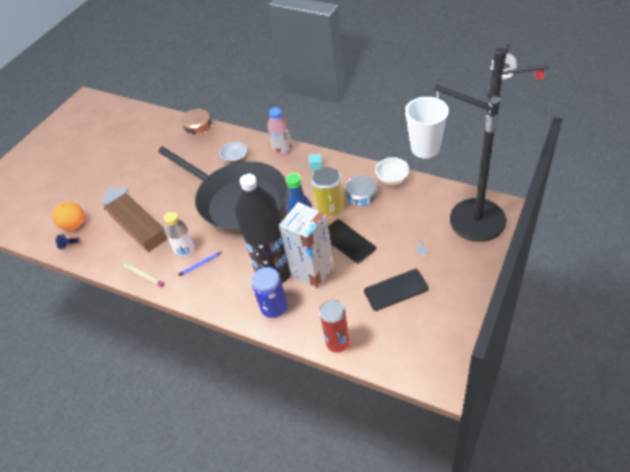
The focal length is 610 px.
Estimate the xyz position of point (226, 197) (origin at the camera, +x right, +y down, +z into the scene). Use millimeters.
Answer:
(-233, -103, 1640)

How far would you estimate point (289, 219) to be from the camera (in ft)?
4.302

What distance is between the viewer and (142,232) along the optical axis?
154.3 cm

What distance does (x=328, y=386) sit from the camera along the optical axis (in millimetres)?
2250

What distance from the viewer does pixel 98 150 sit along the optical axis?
1828 millimetres

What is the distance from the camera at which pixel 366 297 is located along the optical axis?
54.61 inches

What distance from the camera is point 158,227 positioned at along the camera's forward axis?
5.075 feet

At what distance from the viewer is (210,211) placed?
5.289ft

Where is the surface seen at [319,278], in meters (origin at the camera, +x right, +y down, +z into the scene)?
(0.011, 0.098, 1.405)

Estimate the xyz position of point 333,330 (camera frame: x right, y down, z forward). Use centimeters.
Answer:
(3.9, 19.1, 122.9)

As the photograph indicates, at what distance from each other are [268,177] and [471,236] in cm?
56.6

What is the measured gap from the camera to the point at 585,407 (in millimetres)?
2070

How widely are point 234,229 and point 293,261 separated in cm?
20.8

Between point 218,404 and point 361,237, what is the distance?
1090mm

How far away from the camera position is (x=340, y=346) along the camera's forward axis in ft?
4.206

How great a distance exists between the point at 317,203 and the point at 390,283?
11.50 inches
